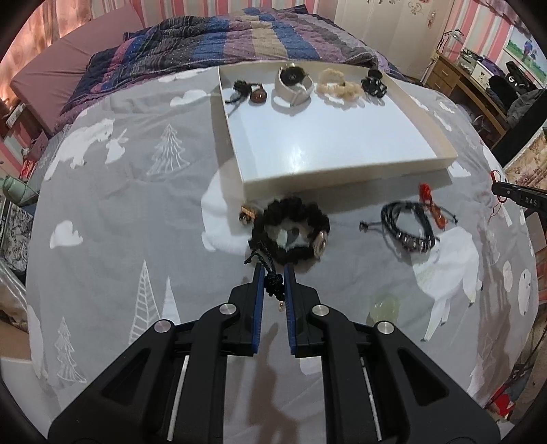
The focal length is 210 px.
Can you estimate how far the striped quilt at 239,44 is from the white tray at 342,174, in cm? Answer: 114.0 cm or so.
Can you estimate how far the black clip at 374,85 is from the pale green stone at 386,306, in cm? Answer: 34.8 cm or so.
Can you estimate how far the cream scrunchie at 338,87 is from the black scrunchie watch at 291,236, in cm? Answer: 24.1 cm or so.
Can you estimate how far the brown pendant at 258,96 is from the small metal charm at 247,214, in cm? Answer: 18.3 cm or so.
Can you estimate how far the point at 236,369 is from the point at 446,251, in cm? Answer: 25.9 cm or so.
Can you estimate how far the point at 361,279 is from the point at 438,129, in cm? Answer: 28.7 cm or so.
